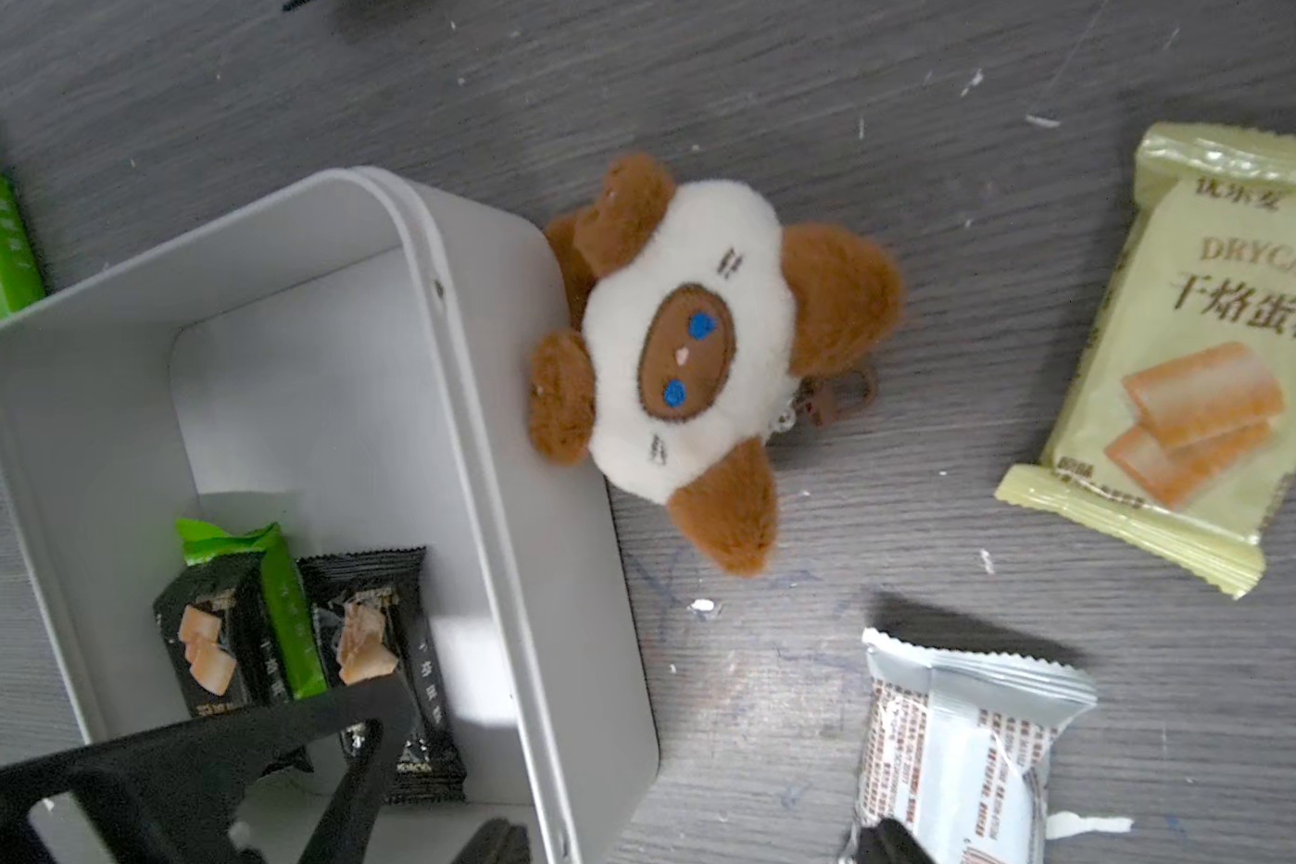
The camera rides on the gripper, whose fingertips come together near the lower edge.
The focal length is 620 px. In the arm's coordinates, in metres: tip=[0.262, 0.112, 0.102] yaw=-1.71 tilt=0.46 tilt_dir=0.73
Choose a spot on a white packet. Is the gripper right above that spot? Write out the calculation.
White packet: at (963, 769)
Where the gripper would land: (830, 623)
Offset right in the picture: about 0.038 m
Offset up in the picture: about -0.026 m
Picture right, in the arm's axes = (cos(yaw), sin(yaw)) = (cos(-1.71), sin(-1.71)) = (-0.139, -0.990)
Picture up, in the arm's axes = (-sin(yaw), cos(yaw)) = (0.990, -0.139)
Move = offset right * picture right + offset up * picture up = 0.038 * (-0.139, -0.990) + (-0.026) * (0.990, -0.139) = (-0.031, -0.034) m
Target = tip + move = (0.262, 0.112) + (-0.031, -0.034) = (0.231, 0.078) m
Length of the move = sqrt((-0.031)^2 + (-0.034)^2) = 0.046 m
Lined up (within 0.02 m)? 0.046 >= 0.02, so no
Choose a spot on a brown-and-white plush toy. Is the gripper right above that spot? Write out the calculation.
Brown-and-white plush toy: at (692, 365)
Where the gripper would land: (830, 623)
Offset right in the picture: about -0.027 m
Offset up in the picture: about 0.068 m
Picture right, in the arm's axes = (cos(yaw), sin(yaw)) = (cos(-1.71), sin(-1.71)) = (-0.139, -0.990)
Picture up, in the arm's axes = (-sin(yaw), cos(yaw)) = (0.990, -0.139)
Move = offset right * picture right + offset up * picture up = -0.027 * (-0.139, -0.990) + 0.068 * (0.990, -0.139) = (0.071, 0.017) m
Target = tip + move = (0.262, 0.112) + (0.071, 0.017) = (0.333, 0.129) m
Length of the move = sqrt(0.071^2 + 0.017^2) = 0.073 m
Lined up (within 0.02 m)? 0.073 >= 0.02, so no
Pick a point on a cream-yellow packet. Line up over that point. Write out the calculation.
Cream-yellow packet: at (1231, 356)
Where the gripper would land: (830, 623)
Offset right in the picture: about 0.082 m
Offset up in the picture: about 0.070 m
Picture right, in the arm's axes = (cos(yaw), sin(yaw)) = (cos(-1.71), sin(-1.71)) = (-0.139, -0.990)
Picture up, in the arm's axes = (-sin(yaw), cos(yaw)) = (0.990, -0.139)
Move = offset right * picture right + offset up * picture up = 0.082 * (-0.139, -0.990) + 0.070 * (0.990, -0.139) = (0.058, -0.091) m
Target = tip + move = (0.262, 0.112) + (0.058, -0.091) = (0.320, 0.021) m
Length of the move = sqrt(0.058^2 + (-0.091)^2) = 0.108 m
Already lined up (within 0.02 m)? 0.108 >= 0.02, so no
